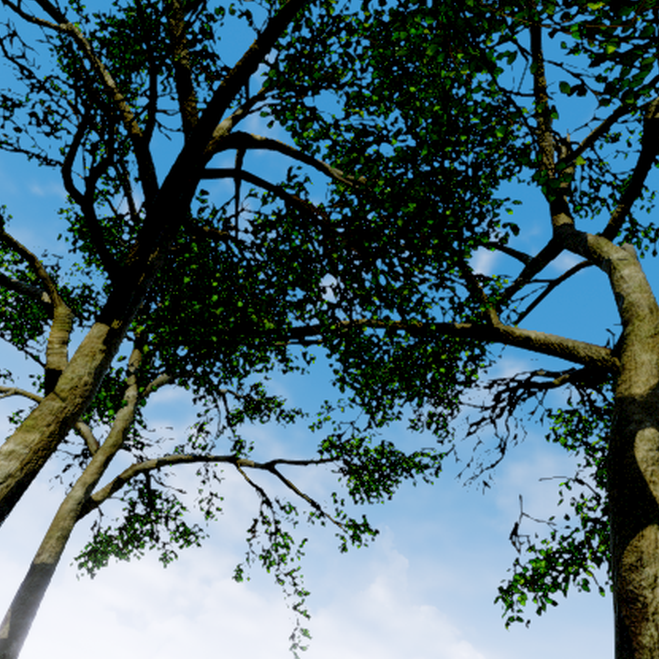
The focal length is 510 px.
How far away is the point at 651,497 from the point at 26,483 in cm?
854

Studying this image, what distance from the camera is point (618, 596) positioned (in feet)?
21.5

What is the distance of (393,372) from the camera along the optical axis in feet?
42.2

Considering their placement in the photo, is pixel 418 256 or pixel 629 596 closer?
pixel 629 596

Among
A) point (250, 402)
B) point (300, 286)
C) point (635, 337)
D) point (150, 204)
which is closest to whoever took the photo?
point (635, 337)

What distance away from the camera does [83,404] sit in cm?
746

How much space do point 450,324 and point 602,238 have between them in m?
3.76

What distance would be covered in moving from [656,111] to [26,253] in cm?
1347

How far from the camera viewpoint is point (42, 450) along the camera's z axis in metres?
6.59

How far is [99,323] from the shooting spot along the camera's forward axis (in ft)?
28.2

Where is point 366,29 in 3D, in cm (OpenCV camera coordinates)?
(70, -634, 1209)

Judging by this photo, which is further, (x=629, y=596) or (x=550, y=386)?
(x=550, y=386)

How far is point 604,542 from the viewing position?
41.5ft

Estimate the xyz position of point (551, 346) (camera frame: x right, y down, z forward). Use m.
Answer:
(4.53, 0.48, 10.95)

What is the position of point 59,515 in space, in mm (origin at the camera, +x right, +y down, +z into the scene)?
(-10957, 7582, 18885)

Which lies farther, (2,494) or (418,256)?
(418,256)

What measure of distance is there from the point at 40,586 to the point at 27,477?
590 inches

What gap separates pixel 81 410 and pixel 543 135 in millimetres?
14007

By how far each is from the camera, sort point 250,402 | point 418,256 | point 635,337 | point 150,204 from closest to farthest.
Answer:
point 635,337 → point 150,204 → point 418,256 → point 250,402

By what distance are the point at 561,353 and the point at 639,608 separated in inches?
212

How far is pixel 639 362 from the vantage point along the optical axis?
29.5ft

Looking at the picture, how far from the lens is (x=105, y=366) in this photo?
820 centimetres

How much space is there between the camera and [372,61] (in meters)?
10.2
